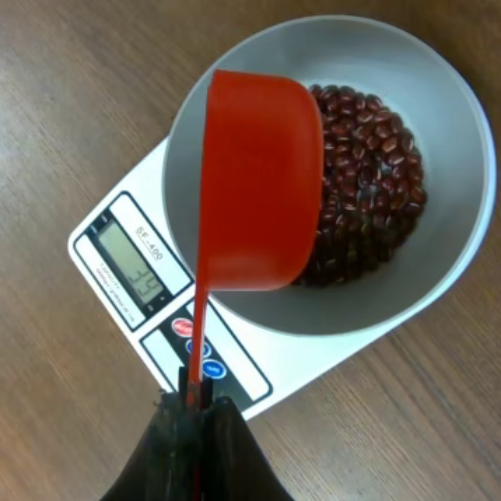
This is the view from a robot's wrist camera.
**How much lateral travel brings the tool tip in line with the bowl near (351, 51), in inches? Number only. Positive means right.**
2.2

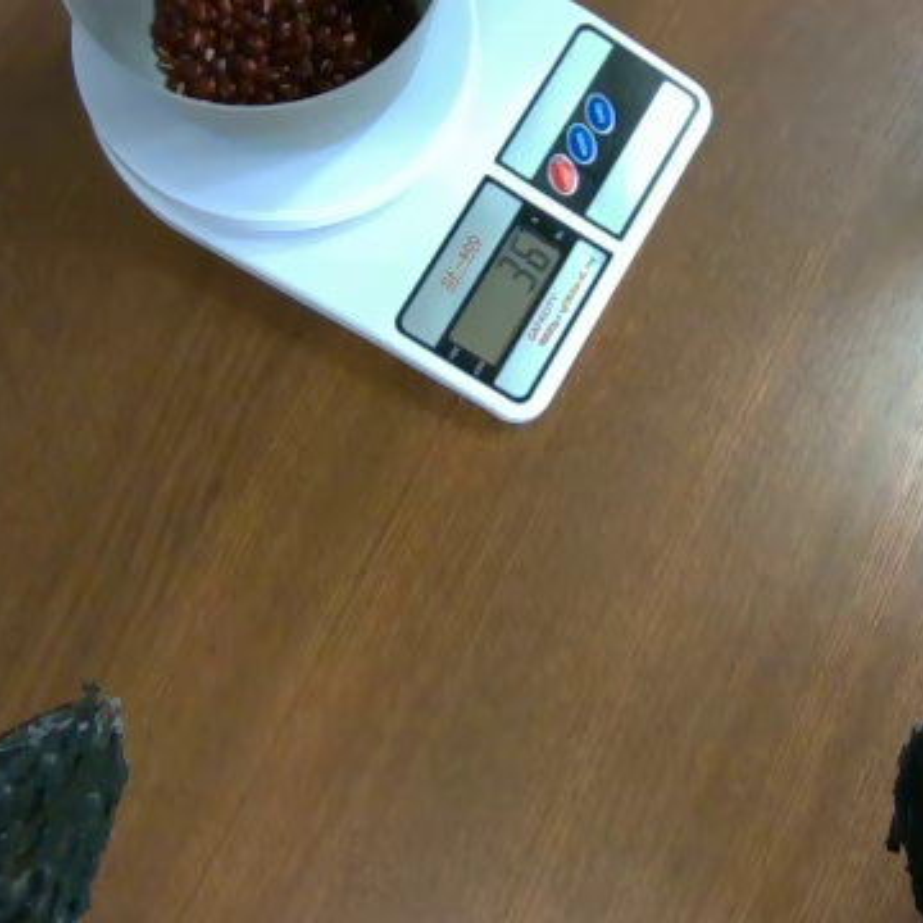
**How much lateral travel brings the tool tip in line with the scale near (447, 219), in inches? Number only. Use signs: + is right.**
-1.1

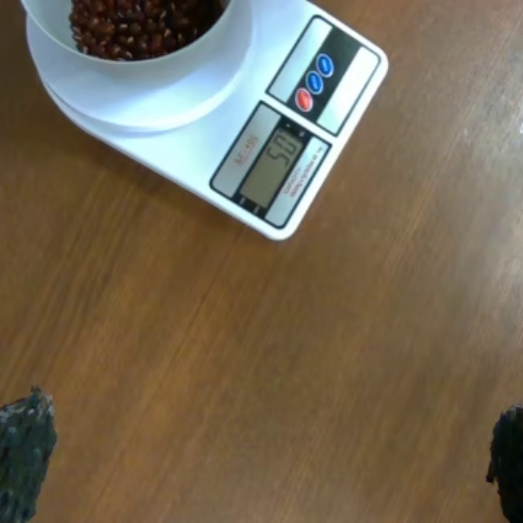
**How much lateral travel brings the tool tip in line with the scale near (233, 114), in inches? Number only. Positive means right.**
-1.2

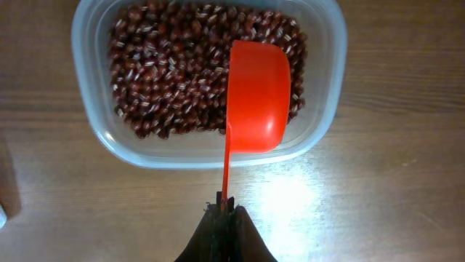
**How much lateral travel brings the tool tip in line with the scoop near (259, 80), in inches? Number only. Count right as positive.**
0.5

